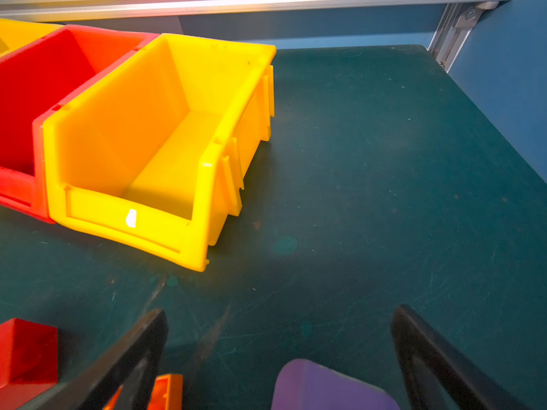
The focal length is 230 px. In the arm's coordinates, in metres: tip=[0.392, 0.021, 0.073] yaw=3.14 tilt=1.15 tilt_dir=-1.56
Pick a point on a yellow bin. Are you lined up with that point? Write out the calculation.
Yellow bin: pixel (152, 142)
Where the gripper would land, going straight down: (270, 344)
Gap right in the image ~ -0.113 m
Gap up in the image ~ 0.155 m
Image right, in the arm's axes = (cos(yaw), sin(yaw)) = (cos(3.14), sin(3.14)) = (-1.000, 0.002)
Image up, in the arm's axes = (-sin(yaw), cos(yaw)) = (-0.002, -1.000)
Move = gap right * image right + gap up * image up = -0.113 * (-1.000, 0.002) + 0.155 * (-0.002, -1.000) = (0.113, -0.155) m
Target = tip + move = (0.392, 0.021) + (0.113, -0.155) = (0.505, -0.134) m
Distance to move = sqrt(0.113**2 + (-0.155)**2) = 0.192 m
Lined up (within 0.02 m)? 0.192 >= 0.02, so no
